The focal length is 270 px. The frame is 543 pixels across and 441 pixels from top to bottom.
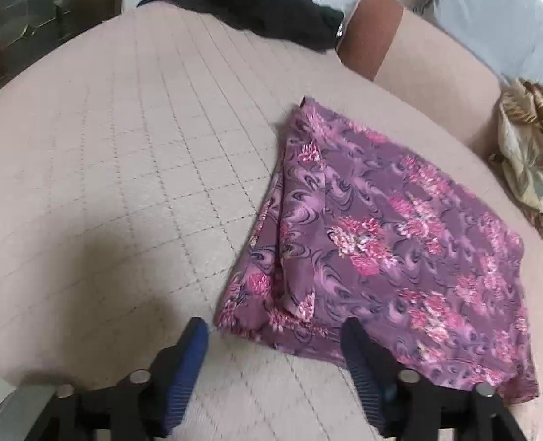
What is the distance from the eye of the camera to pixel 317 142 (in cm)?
27.3

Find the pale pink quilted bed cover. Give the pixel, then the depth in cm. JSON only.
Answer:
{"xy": [121, 183], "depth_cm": 20.0}

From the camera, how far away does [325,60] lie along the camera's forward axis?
19.02 inches

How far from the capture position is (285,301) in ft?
0.570

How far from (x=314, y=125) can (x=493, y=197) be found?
462 mm

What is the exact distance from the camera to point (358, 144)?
0.956 feet

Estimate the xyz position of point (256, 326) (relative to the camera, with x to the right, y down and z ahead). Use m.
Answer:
(-0.010, 0.069, 0.169)

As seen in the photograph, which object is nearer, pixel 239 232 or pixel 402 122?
pixel 239 232

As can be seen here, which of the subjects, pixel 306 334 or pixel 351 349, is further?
pixel 306 334

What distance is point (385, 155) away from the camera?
307 millimetres

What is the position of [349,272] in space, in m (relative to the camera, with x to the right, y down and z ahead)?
(0.059, 0.038, 0.198)

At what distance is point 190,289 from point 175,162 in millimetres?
115

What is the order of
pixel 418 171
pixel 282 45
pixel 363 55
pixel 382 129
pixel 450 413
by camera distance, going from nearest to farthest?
pixel 450 413 < pixel 418 171 < pixel 382 129 < pixel 282 45 < pixel 363 55

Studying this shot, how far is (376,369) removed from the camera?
0.075 meters

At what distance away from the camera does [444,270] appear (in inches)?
9.53

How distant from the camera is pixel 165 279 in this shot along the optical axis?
172 mm

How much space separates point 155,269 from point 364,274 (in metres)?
0.156

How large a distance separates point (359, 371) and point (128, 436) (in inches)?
3.09

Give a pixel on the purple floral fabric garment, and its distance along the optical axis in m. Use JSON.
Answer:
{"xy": [387, 236], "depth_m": 0.237}
